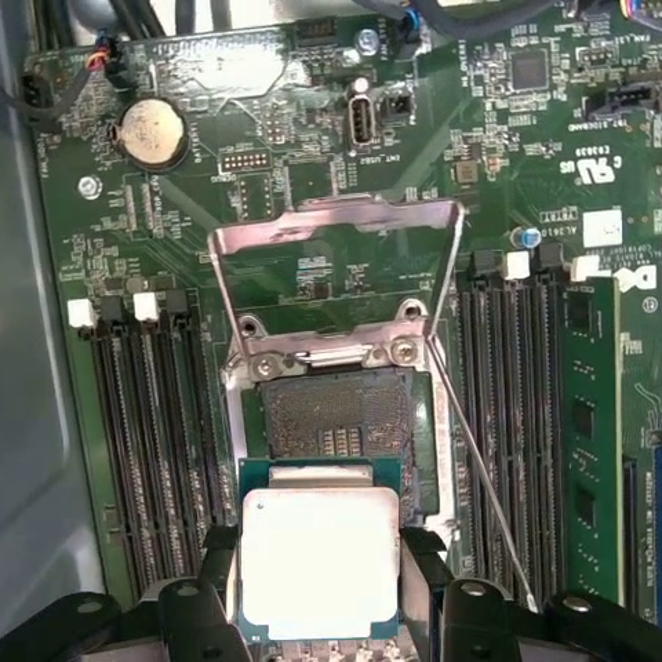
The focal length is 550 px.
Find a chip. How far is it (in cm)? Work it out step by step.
Position in the image: (528, 62)
Endpoints: (529, 51), (529, 90)
Span in pixels = 90 - 51 = 39 px
Physical span ≈ 1.2 cm
Depth = focal length · physical span / span in pixels = 550 · 1.2 / 39 = 16.9 cm
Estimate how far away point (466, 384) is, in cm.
19.0
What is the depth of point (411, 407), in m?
0.19
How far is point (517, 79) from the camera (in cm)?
17.7
